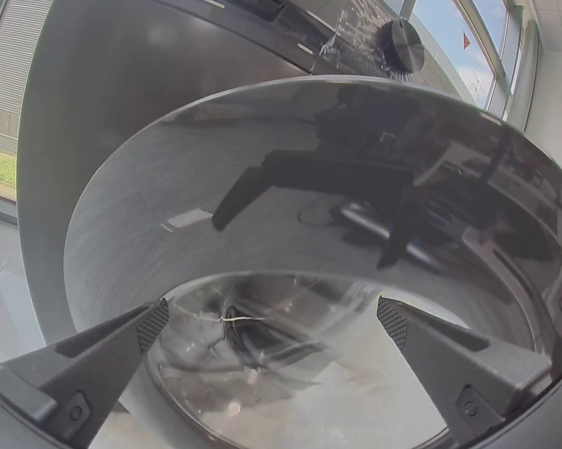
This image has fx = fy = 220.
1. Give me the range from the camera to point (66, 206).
It's 14 cm away.
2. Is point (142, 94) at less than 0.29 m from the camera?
yes
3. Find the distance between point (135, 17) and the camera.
I'd estimate 9 cm.
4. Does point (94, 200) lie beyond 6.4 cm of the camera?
yes
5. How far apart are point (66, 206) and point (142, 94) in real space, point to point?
Looks like 11 cm.
